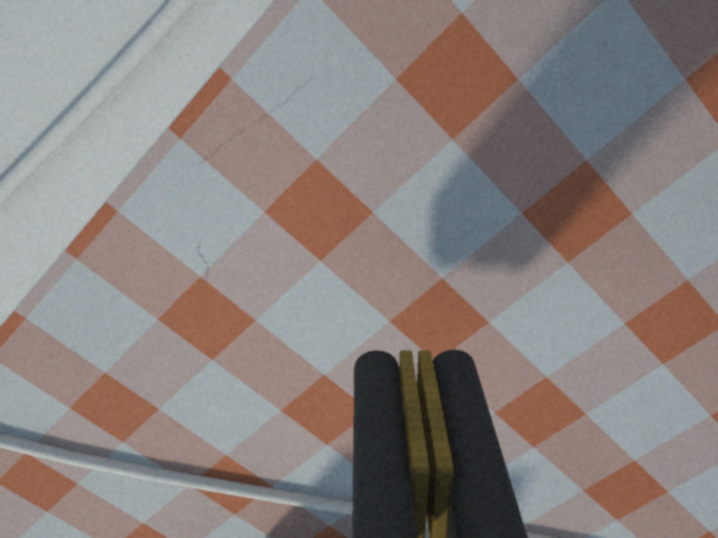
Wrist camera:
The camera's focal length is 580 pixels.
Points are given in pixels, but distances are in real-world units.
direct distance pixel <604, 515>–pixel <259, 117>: 5.5 in
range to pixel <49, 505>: 6.4 in
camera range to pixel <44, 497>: 6.3 in
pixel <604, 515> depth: 6.3 in
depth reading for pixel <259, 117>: 4.4 in
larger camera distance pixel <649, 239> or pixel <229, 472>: pixel <229, 472>
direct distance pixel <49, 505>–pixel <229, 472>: 2.1 in
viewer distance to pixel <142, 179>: 4.6 in
